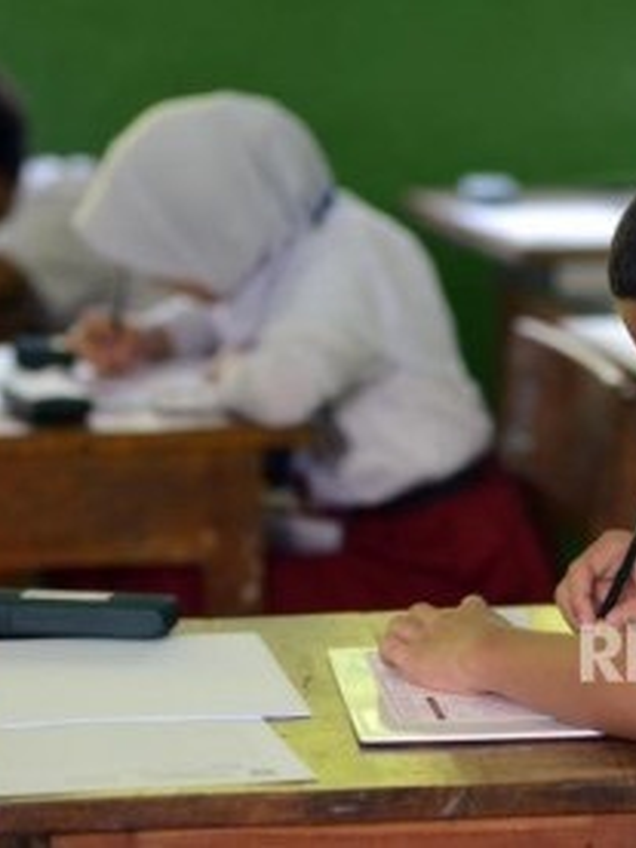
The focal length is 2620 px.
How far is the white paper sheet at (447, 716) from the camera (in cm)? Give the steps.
Edges: (333, 648), (581, 738)
Real span ≈ 17.8 cm
Apparent span = √((581 - 333)² + (738 - 648)²) = 264 px
Distance from the camera = focal length · real span / apparent span = 2620 · 17.8 / 264 = 176.7 cm
